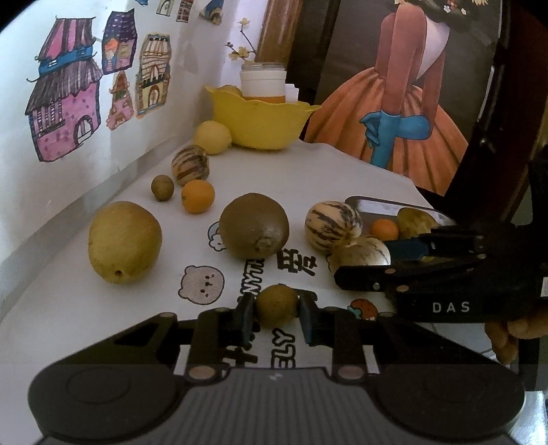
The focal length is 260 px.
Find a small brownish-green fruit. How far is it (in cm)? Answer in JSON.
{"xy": [276, 305], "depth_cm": 15.0}
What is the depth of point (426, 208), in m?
0.359
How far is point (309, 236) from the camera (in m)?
0.233
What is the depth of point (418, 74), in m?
0.598
